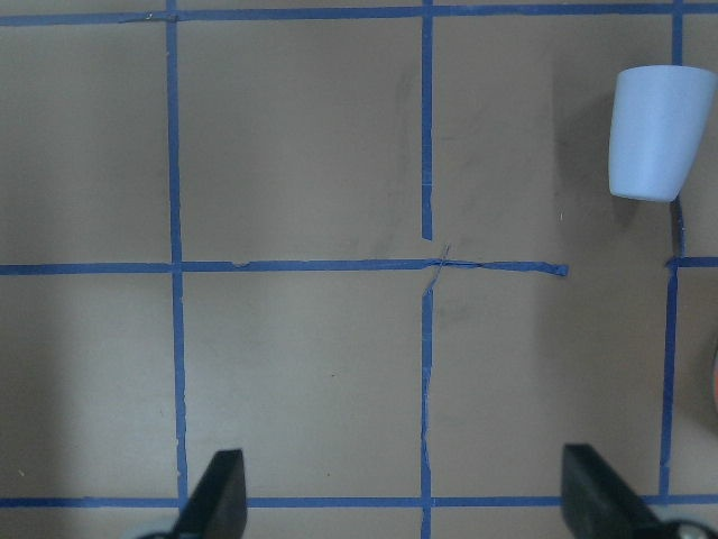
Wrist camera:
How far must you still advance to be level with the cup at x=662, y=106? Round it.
The cup at x=662, y=106 is 29 cm ahead.
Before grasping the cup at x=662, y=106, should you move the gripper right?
yes
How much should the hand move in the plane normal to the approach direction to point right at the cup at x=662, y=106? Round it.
Move the gripper 23 cm to the right and 17 cm up.
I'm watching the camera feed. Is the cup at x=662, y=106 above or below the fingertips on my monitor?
The cup at x=662, y=106 appears above the fingertips in the photo.
